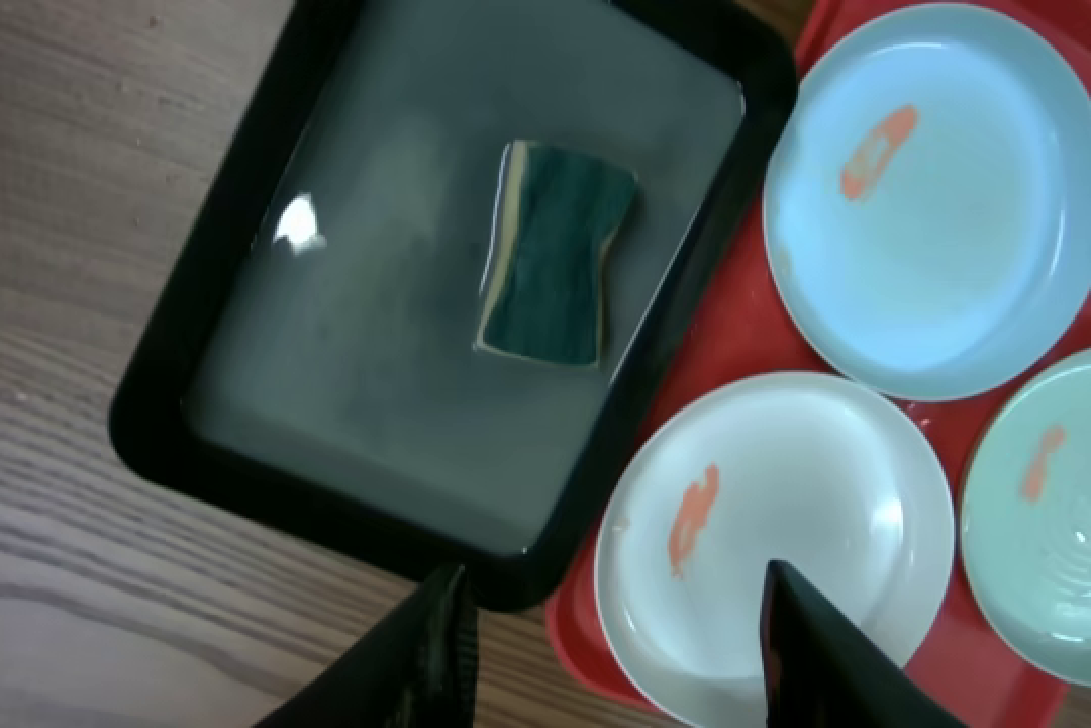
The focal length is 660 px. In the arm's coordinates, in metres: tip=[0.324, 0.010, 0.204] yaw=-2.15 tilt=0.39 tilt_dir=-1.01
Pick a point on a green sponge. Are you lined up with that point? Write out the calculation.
Green sponge: pixel (566, 191)
Going straight down, the gripper lands at: (537, 391)
Gap right in the picture ≈ 0.010 m
Gap up in the picture ≈ 0.087 m
Picture right, in the arm's axes = (cos(yaw), sin(yaw)) = (cos(-2.15), sin(-2.15)) = (-0.547, -0.837)
Picture up, in the arm's axes = (-sin(yaw), cos(yaw)) = (0.837, -0.547)
Move = gap right * picture right + gap up * picture up = 0.010 * (-0.547, -0.837) + 0.087 * (0.837, -0.547) = (0.067, -0.056) m
New position = tip + move = (0.324, 0.010) + (0.067, -0.056) = (0.391, -0.046) m
Length of the move = sqrt(0.067^2 + (-0.056)^2) = 0.087 m
Lined up (within 0.02 m)? 0.087 >= 0.02, so no
